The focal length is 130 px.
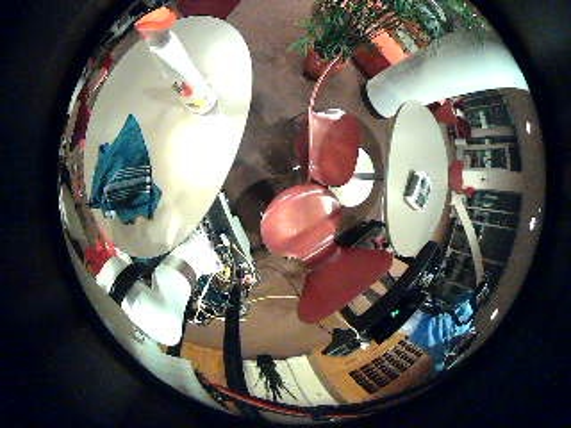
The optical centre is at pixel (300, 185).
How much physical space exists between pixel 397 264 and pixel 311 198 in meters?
1.73

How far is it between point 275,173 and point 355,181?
78.0 centimetres

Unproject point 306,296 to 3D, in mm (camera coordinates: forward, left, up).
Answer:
(461, -18, -522)

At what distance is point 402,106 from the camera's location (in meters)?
0.51

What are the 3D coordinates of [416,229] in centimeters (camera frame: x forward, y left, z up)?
(58.8, -65.9, -29.7)

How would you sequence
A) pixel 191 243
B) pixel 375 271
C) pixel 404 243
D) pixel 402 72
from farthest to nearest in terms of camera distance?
pixel 402 72 > pixel 404 243 > pixel 375 271 > pixel 191 243

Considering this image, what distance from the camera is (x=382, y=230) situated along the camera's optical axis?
111.5 cm

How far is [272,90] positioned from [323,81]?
1.876ft

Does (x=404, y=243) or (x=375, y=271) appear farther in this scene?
(x=404, y=243)

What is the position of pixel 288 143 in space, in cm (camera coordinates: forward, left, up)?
(111.3, 11.6, 28.7)

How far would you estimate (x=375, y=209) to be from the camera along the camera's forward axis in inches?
56.85

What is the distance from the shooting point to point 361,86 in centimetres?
138.0

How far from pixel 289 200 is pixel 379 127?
1.48 metres

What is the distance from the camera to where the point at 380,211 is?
1.48 meters

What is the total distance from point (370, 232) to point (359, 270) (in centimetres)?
70.9

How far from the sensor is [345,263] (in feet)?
1.90

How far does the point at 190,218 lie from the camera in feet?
0.85

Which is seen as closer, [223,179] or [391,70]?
[223,179]

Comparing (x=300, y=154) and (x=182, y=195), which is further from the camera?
(x=300, y=154)

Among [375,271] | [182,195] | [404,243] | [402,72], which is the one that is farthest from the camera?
[402,72]

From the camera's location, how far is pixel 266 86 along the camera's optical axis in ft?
3.39

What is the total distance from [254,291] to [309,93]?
2024 millimetres

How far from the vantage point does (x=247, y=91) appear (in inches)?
11.63
